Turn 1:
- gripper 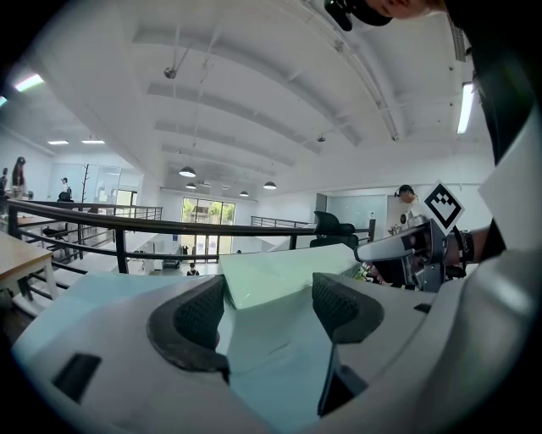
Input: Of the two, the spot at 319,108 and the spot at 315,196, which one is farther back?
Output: the spot at 315,196
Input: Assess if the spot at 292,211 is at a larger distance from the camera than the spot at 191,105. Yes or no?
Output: yes
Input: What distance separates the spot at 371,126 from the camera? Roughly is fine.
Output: 8 feet
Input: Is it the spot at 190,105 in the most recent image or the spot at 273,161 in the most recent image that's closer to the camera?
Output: the spot at 190,105 in the most recent image
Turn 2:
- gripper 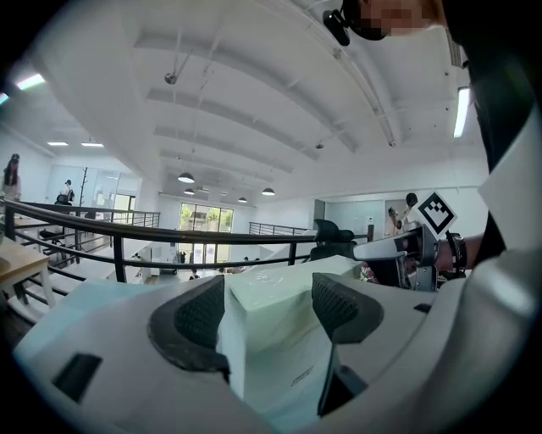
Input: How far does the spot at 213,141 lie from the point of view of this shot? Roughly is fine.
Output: 13 feet
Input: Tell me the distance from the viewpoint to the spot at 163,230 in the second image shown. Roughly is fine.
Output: 2 feet
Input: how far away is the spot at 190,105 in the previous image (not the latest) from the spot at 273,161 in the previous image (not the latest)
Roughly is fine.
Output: 13 feet
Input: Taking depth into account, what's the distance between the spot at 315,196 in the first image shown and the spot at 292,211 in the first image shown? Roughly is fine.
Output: 4 feet
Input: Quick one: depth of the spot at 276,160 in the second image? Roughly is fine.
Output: 17 feet
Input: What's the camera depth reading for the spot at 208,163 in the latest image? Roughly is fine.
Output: 17 feet
